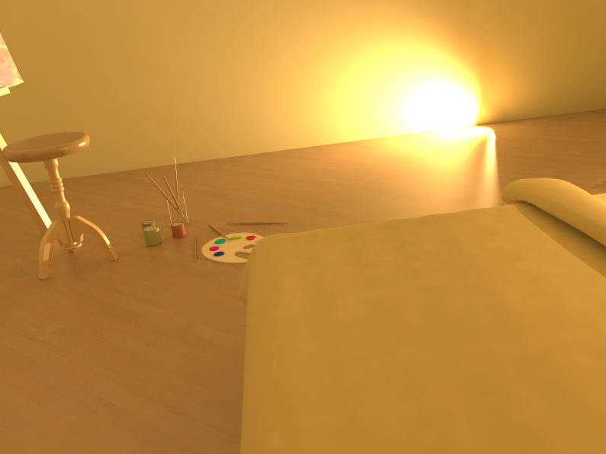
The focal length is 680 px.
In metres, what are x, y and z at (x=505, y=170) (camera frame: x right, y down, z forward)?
(1.06, -0.30, 3.57)

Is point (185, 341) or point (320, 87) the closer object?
point (185, 341)

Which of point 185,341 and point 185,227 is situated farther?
point 185,227

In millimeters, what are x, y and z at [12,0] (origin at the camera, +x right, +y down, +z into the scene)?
(-1771, -1382, 4181)

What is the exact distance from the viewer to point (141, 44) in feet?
14.1

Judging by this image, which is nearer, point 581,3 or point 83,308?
point 83,308

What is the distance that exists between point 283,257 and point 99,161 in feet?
10.6

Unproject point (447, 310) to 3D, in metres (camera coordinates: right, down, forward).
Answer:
(0.27, 0.16, 1.29)

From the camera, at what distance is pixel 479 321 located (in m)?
1.24

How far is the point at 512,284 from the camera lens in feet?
4.48

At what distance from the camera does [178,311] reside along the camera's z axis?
241 cm

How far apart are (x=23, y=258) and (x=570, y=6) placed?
142 inches

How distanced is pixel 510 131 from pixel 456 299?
3.28 metres

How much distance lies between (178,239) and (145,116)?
1.60 metres

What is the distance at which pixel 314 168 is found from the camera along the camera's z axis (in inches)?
160

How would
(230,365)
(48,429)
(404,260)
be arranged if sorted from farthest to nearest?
(230,365), (48,429), (404,260)

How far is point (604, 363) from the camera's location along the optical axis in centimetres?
107

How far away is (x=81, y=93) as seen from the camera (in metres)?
4.39

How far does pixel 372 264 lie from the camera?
1.54 metres

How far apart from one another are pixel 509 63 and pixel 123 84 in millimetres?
2510

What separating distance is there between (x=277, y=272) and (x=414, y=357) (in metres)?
0.50

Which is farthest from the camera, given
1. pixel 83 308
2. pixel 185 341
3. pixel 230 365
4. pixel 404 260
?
pixel 83 308

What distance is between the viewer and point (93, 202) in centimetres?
391
